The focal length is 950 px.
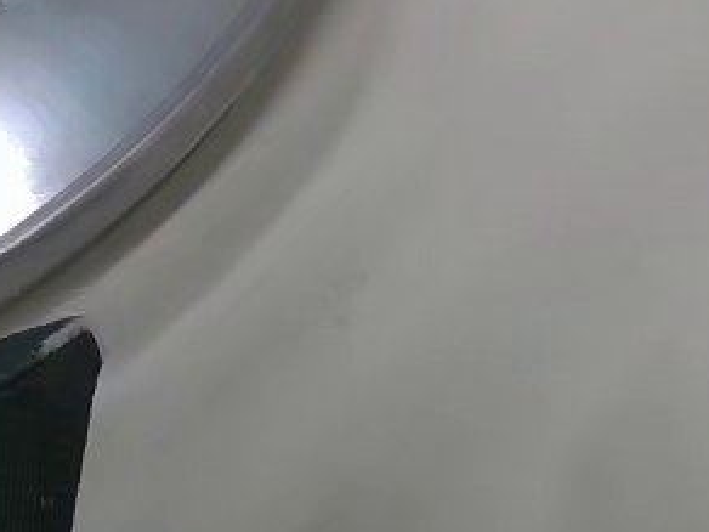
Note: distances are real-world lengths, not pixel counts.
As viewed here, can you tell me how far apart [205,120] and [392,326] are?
0.044 m

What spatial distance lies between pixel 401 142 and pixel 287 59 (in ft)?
0.088

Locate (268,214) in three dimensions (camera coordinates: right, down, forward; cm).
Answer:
(-1.5, -0.8, 16.0)

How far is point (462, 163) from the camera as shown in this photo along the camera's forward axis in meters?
0.165

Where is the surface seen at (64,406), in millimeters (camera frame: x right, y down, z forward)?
(-28, 13, 90)

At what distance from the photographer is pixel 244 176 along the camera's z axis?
163mm

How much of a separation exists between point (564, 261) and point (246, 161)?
0.057m

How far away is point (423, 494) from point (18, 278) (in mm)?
67

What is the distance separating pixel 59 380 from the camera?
0.088 meters

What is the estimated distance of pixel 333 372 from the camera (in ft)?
0.486

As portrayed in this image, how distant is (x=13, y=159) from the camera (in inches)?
6.41

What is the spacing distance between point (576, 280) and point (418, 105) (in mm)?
42

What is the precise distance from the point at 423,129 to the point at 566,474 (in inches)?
2.56

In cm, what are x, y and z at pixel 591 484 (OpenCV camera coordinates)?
(3.4, 3.2, 13.7)

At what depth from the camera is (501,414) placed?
0.145 meters

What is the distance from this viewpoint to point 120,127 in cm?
16.6

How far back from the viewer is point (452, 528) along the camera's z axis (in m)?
0.136

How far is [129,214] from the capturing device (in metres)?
0.158
